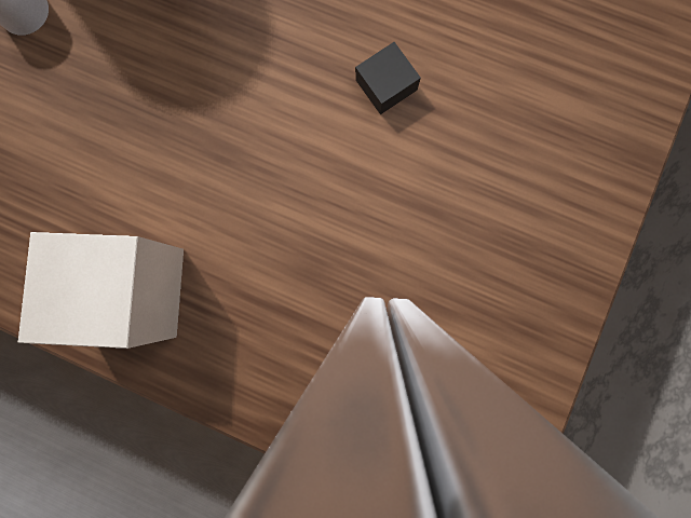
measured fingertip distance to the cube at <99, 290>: 100 mm.
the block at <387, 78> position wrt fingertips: Right: 5 mm; up: 63 mm; forward: 92 mm.
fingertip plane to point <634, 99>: 99 mm.
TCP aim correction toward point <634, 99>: Right: 114 mm; up: 54 mm.
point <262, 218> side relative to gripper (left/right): Left.
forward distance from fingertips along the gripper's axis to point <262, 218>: 78 mm.
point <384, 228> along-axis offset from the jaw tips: 76 mm.
